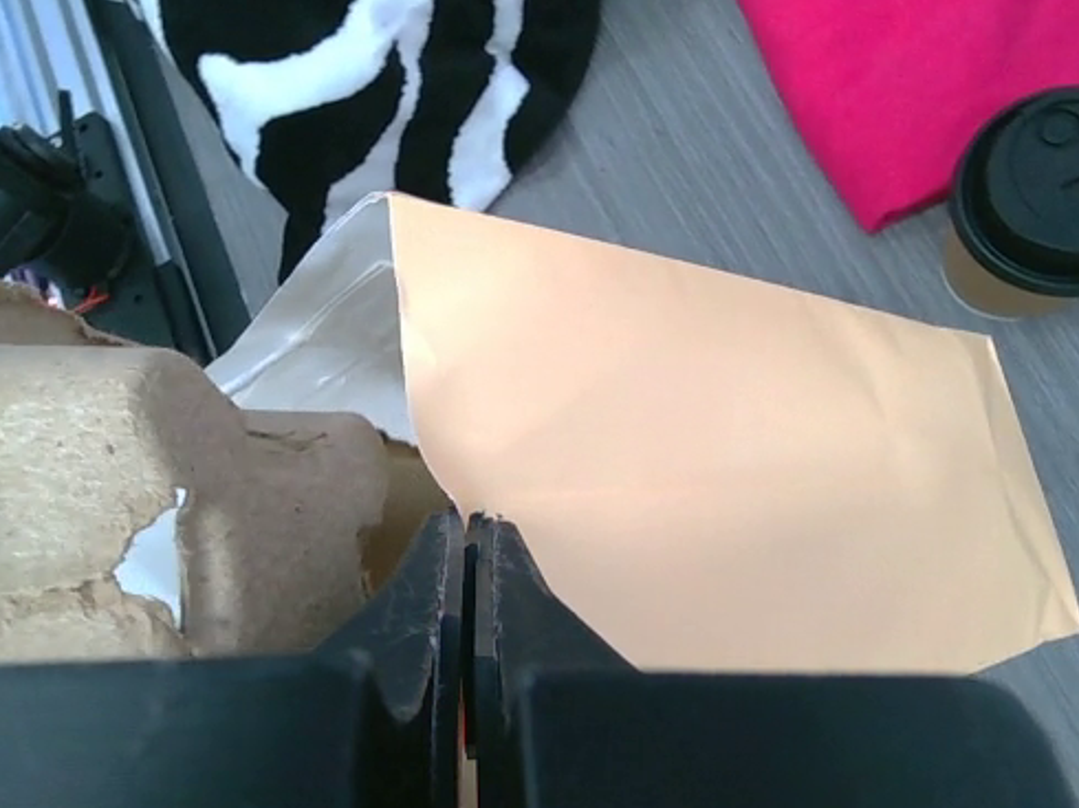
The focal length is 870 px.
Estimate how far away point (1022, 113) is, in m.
0.348
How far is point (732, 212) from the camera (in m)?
0.478
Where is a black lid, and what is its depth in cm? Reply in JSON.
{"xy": [1073, 188], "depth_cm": 34.0}
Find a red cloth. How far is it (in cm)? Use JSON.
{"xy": [908, 23], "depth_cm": 44.6}
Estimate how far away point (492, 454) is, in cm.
16.5
